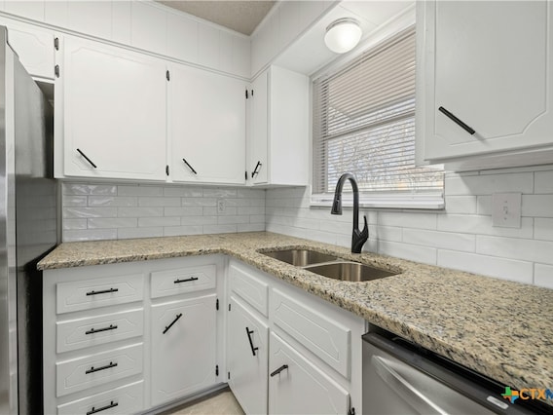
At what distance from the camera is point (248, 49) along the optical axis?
217 cm

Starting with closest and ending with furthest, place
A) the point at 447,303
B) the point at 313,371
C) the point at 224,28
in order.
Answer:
the point at 447,303 → the point at 313,371 → the point at 224,28

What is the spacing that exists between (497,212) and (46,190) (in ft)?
7.06

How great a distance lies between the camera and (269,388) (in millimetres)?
1230

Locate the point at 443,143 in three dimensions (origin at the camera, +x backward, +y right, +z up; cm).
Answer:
(-87, 54, 21)

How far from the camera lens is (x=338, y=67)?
1.81m

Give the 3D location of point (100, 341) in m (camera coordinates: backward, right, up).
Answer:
(-1.35, -0.90, -0.69)

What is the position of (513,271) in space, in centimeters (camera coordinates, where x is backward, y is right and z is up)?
(-98, 86, -23)

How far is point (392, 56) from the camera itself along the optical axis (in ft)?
4.82

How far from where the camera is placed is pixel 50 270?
1254mm

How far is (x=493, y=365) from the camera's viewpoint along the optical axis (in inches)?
19.0

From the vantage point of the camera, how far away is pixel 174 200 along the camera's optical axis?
7.04 ft

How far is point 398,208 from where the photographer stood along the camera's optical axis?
54.2 inches

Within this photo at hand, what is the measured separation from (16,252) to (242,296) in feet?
3.23

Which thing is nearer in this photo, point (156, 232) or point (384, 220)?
point (384, 220)

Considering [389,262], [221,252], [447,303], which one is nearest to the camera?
[447,303]

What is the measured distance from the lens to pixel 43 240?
4.49 ft

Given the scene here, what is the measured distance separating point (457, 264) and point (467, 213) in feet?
0.72

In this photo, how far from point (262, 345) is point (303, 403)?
33 cm

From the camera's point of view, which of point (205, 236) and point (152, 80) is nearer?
point (152, 80)

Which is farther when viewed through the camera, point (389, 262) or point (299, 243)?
point (299, 243)

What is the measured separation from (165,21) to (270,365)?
223cm

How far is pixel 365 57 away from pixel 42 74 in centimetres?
186
